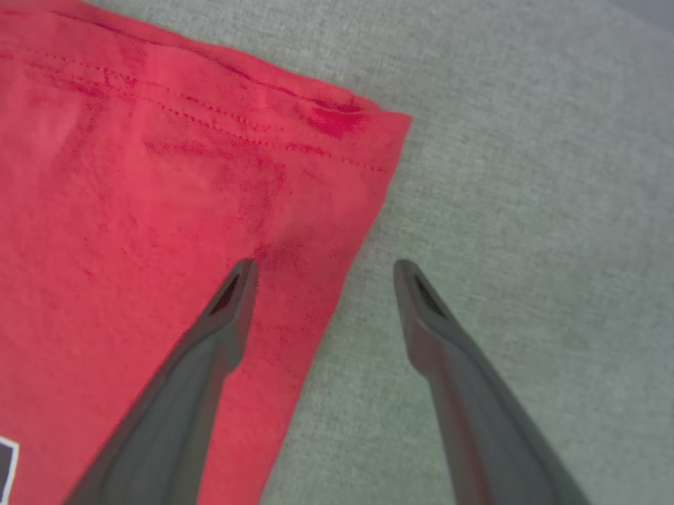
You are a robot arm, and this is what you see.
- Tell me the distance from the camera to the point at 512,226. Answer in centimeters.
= 14.3
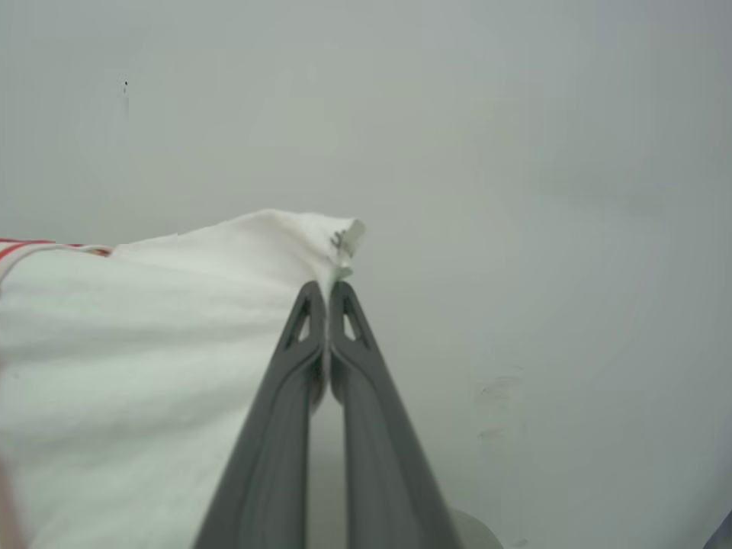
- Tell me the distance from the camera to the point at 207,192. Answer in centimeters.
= 55.8
